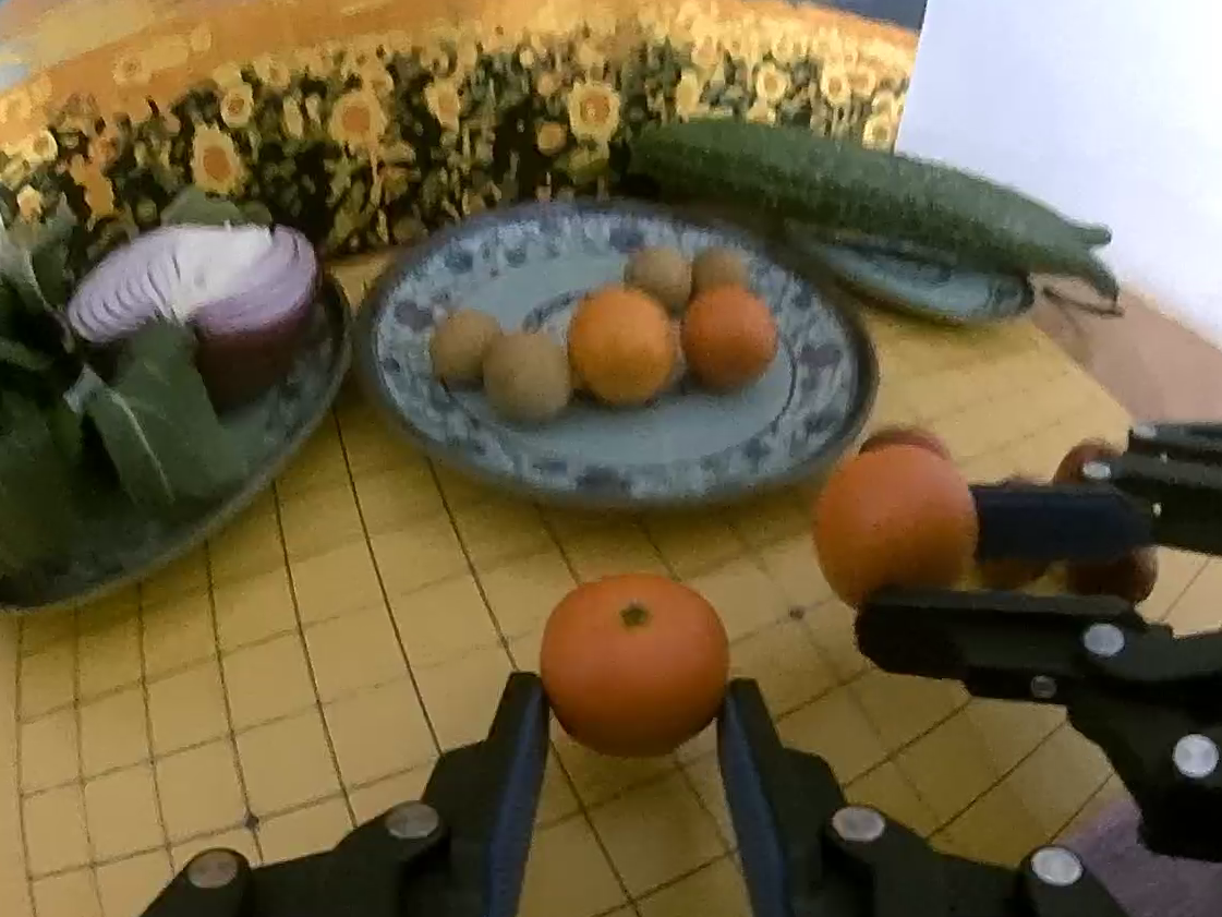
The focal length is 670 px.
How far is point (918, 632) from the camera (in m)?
0.115
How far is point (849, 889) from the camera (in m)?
0.069
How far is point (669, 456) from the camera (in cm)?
19.2
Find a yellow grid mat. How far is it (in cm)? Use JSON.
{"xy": [241, 675], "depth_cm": 14.1}
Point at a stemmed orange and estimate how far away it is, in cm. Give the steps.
Position in the image: (636, 661)
Edges: (539, 665), (729, 665)
Apparent span = 729 - 539 = 190 px
Actual span ~ 3.3 cm
Depth = focal length * actual span / apparent span = 670 * 3.3 / 190 = 11.6 cm
